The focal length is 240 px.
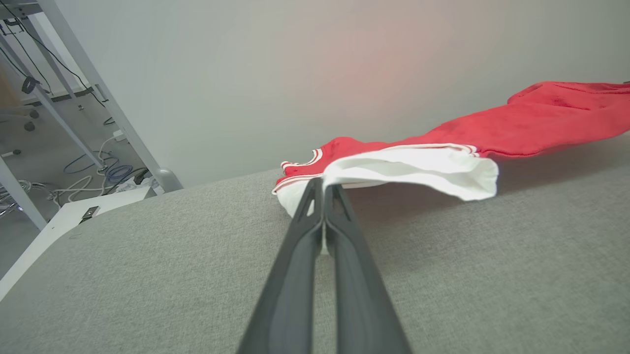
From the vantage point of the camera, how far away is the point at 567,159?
0.822ft

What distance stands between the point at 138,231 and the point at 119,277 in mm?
60

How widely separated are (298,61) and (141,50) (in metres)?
0.279

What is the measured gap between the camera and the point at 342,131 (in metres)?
0.551

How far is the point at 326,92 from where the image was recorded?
1.621ft

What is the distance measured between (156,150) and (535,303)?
0.660m

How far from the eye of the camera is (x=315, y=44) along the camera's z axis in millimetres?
435

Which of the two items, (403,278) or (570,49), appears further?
(570,49)

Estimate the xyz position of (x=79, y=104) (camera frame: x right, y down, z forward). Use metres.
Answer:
(-2.049, -0.556, 1.993)

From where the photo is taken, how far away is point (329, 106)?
1.681 ft

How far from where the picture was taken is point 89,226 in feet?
0.979

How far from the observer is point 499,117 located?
0.245 m

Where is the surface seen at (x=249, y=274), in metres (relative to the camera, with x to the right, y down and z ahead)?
(-0.054, 0.088, 0.198)

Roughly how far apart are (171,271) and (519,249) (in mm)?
290

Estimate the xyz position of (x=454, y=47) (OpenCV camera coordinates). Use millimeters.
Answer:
(268, -236, 458)

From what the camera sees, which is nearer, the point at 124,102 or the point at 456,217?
the point at 456,217

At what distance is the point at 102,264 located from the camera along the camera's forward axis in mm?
234

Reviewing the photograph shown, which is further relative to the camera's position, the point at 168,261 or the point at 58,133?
the point at 58,133

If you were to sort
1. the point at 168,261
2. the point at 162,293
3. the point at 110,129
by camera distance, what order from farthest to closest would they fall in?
the point at 110,129 > the point at 168,261 > the point at 162,293

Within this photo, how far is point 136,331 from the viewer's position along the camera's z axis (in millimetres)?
174

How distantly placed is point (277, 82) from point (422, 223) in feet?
1.248

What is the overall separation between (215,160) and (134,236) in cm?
33.2

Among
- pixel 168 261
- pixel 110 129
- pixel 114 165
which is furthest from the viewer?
pixel 110 129
